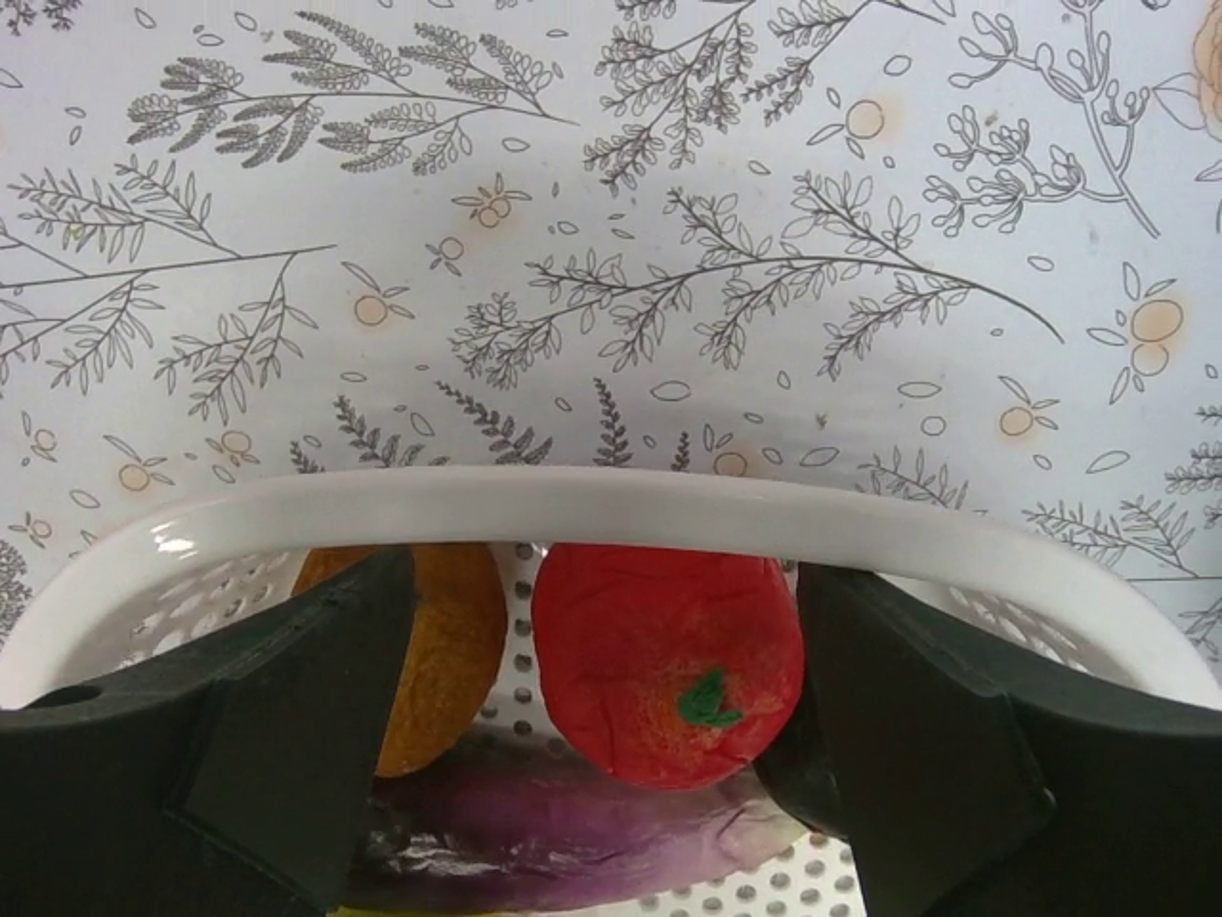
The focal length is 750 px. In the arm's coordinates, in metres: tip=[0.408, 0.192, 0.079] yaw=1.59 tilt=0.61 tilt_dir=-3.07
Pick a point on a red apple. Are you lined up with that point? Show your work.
Red apple: at (659, 660)
Going straight down, the gripper lands at: (607, 545)
Error right in the image ≈ 0.012 m
Error up in the image ≈ -0.023 m
Image right, in the arm's axes = (cos(yaw), sin(yaw)) = (cos(1.59), sin(1.59)) = (-0.019, 1.000)
Image up, in the arm's axes = (-sin(yaw), cos(yaw)) = (-1.000, -0.019)
Move = error right * image right + error up * image up = 0.012 * (-0.019, 1.000) + (-0.023) * (-1.000, -0.019) = (0.023, 0.012) m
New position = tip + move = (0.408, 0.192) + (0.023, 0.012) = (0.431, 0.204) m
Distance to move = sqrt(0.023^2 + 0.012^2) = 0.026 m
Lined up (within 0.02 m)? 0.026 >= 0.02, so no
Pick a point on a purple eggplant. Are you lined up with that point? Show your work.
Purple eggplant: at (554, 831)
Going straight down, the gripper lands at: (607, 545)
Error right in the image ≈ -0.018 m
Error up in the image ≈ -0.105 m
Image right, in the arm's axes = (cos(yaw), sin(yaw)) = (cos(1.59), sin(1.59)) = (-0.019, 1.000)
Image up, in the arm's axes = (-sin(yaw), cos(yaw)) = (-1.000, -0.019)
Move = error right * image right + error up * image up = -0.018 * (-0.019, 1.000) + (-0.105) * (-1.000, -0.019) = (0.105, -0.016) m
New position = tip + move = (0.408, 0.192) + (0.105, -0.016) = (0.513, 0.176) m
Distance to move = sqrt(0.105^2 + (-0.016)^2) = 0.106 m
Lined up (within 0.02 m)? 0.106 >= 0.02, so no
